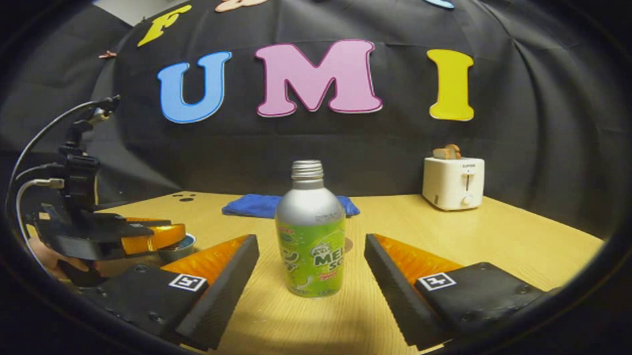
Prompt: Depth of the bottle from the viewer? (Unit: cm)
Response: 16.8cm.

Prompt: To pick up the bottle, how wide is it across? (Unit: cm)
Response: 6.1cm.

